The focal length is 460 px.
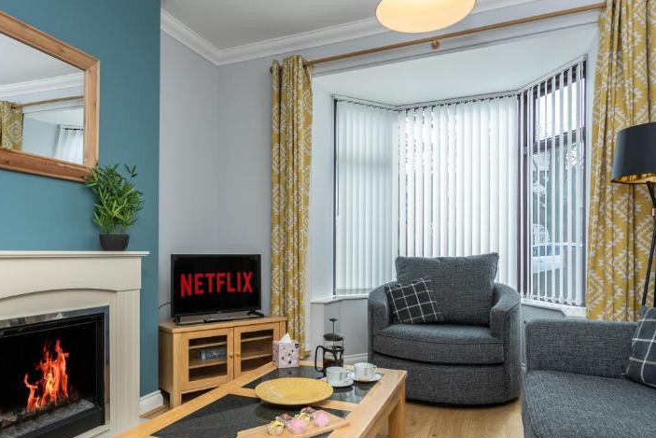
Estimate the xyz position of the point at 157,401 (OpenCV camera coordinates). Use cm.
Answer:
(-112, 119, 290)

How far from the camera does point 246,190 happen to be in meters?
3.94

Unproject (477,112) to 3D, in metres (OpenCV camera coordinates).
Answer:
(1.35, -0.96, 4.41)

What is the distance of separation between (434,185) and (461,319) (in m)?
1.45

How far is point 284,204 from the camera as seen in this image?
3.75 meters

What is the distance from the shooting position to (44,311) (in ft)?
6.45

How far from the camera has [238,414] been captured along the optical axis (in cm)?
160

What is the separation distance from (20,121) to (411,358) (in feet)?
8.31

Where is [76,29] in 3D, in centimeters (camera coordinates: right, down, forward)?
(-132, -99, 240)

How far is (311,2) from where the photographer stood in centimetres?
335

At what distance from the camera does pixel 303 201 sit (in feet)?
12.1

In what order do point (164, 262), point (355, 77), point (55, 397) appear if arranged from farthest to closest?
point (355, 77), point (164, 262), point (55, 397)

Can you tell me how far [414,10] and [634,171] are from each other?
132cm

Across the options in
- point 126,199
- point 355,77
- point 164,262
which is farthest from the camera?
point 355,77

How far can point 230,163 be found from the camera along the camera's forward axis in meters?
4.01

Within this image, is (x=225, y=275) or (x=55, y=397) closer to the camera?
(x=55, y=397)

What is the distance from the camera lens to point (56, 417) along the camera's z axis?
2.04m

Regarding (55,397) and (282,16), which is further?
(282,16)

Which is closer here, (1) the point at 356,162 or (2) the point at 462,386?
(2) the point at 462,386

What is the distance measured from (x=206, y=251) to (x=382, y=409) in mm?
2472

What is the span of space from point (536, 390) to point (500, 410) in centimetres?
116

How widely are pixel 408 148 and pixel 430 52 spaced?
1.26 m

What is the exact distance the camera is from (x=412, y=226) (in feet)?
14.9
